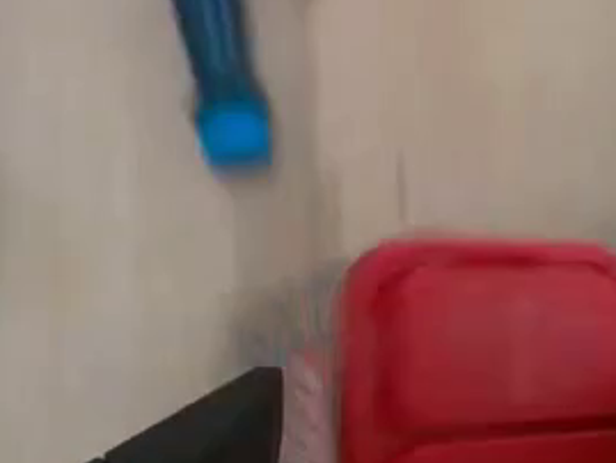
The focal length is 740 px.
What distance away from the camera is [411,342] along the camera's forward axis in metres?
0.09

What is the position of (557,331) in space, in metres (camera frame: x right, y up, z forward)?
(0.033, -0.013, 0.095)

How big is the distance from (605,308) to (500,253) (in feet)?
0.06

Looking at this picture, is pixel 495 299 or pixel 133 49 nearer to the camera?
pixel 495 299

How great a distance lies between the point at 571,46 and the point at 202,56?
0.09 meters

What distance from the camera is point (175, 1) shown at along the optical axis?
18.6 centimetres

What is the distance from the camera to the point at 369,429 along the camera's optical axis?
91 mm

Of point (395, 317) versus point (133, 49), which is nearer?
point (395, 317)

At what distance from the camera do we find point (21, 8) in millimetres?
195

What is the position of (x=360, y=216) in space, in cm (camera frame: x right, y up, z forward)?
(1.3, 0.4, 18.3)

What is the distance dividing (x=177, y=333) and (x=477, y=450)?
10.5 centimetres

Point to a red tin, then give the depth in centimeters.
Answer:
(488, 454), 9.0 centimeters

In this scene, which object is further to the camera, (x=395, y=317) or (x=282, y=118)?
(x=282, y=118)

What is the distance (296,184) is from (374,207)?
0.065 feet

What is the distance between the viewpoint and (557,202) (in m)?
0.18

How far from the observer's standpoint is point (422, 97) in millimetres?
186

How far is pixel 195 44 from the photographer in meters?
0.18

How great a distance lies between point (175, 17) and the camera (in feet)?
0.63
